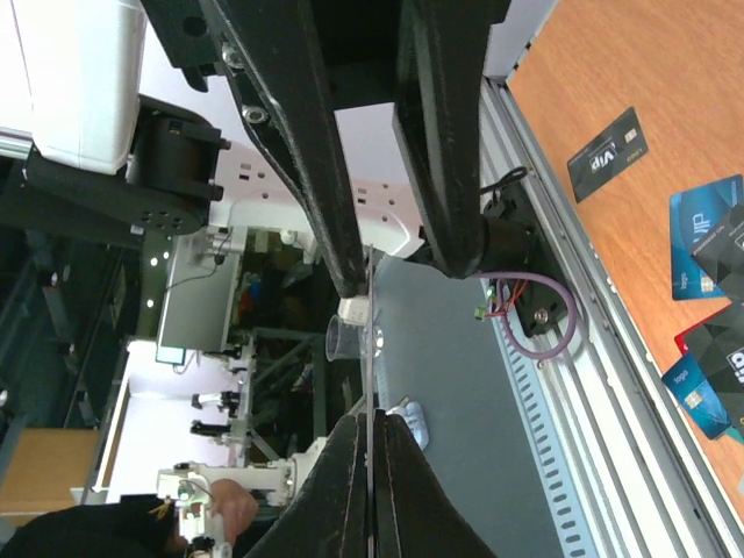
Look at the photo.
What's smaller in real life, the blue card at (686,380) or the black VIP credit card at (621,144)?

The blue card

In the image, going from the blue card at (686,380) to the black VIP credit card at (621,144), is the direction up or down?

Up

